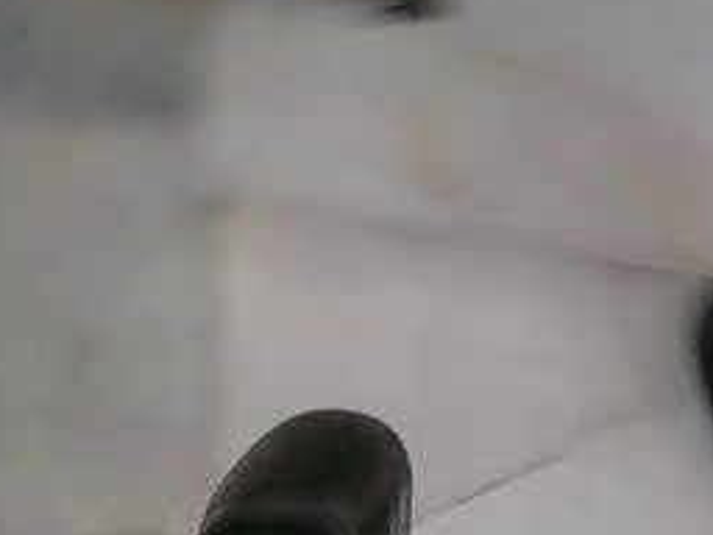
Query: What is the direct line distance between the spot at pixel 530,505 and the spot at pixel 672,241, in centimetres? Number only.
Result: 17.0
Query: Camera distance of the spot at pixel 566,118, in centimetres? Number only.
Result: 64.0
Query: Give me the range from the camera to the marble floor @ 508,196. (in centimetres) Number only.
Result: 64.3
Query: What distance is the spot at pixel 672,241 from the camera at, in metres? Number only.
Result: 0.618
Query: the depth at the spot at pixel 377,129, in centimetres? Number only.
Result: 66.9
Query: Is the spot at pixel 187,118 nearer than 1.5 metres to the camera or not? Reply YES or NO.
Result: YES
